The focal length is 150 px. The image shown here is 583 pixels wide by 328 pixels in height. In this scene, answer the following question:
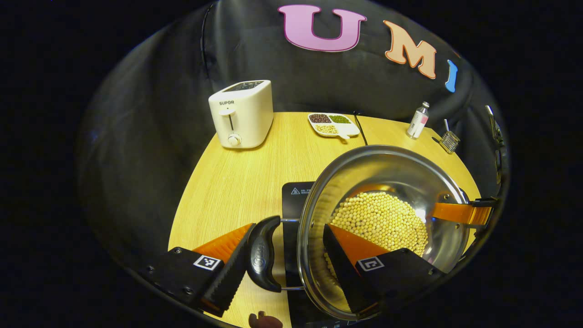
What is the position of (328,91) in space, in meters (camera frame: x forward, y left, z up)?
(0.493, -0.143, 0.342)

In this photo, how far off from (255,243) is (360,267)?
0.088 m

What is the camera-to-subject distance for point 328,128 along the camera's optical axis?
0.425 m

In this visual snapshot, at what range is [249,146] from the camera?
0.358 m

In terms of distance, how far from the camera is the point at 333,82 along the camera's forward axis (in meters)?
0.459

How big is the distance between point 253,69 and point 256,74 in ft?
0.090

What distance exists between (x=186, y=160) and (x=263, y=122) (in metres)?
0.260

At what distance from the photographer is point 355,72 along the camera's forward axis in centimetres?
40.4

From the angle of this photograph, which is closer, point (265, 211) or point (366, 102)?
point (265, 211)

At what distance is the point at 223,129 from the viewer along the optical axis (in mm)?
311

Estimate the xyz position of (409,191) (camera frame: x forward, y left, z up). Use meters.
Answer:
(0.182, -0.197, -0.045)

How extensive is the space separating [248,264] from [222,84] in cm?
62.7

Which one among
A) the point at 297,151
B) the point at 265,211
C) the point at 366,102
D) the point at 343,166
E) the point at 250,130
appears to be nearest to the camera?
the point at 343,166

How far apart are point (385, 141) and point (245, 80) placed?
57.6 cm

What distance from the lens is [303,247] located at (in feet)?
0.328

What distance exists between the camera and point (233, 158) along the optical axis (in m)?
0.345

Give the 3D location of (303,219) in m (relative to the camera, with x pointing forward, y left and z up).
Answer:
(0.116, -0.009, -0.050)

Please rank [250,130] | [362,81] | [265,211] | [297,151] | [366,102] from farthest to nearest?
[366,102]
[362,81]
[297,151]
[250,130]
[265,211]

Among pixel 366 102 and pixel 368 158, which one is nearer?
pixel 368 158

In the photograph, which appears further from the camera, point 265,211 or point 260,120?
point 260,120

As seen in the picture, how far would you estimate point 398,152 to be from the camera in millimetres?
163

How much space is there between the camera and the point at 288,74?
441 mm

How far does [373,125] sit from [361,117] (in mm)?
76
